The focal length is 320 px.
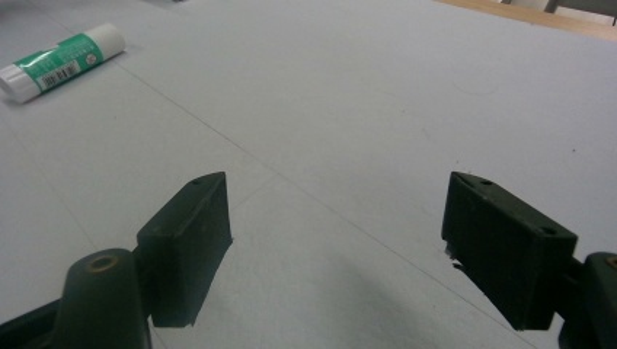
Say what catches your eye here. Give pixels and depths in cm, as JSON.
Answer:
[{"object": "glue stick", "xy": [61, 60], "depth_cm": 24.4}]

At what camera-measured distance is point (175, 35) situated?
31.1cm

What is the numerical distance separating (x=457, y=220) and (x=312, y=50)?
0.763ft

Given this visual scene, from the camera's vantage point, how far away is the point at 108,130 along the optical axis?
0.698 feet

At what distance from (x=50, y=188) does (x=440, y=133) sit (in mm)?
238

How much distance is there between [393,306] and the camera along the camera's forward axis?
13.2 centimetres

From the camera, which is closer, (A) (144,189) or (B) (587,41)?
(A) (144,189)

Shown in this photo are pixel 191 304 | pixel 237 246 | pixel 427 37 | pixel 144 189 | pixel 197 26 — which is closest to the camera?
pixel 191 304

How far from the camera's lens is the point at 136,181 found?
0.595ft

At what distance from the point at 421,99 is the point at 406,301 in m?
0.151

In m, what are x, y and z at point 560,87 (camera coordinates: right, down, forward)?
(0.193, -0.066, 0.238)

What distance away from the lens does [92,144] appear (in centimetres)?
20.3

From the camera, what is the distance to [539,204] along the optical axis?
0.544 ft

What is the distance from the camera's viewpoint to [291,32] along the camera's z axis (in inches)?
12.08

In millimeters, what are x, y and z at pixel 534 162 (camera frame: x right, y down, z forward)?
(135, -8, 186)

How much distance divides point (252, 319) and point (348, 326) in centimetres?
3.9

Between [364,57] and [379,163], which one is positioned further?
[364,57]

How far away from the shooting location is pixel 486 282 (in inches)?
3.19
